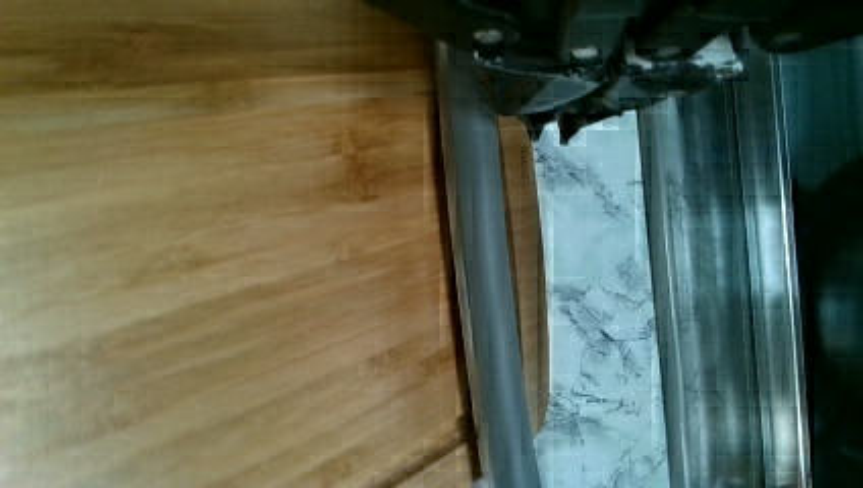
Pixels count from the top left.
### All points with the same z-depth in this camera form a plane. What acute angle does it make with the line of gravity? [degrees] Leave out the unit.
50

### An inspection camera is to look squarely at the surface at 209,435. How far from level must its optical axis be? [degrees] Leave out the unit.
89

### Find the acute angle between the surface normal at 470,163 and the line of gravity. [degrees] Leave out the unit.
46

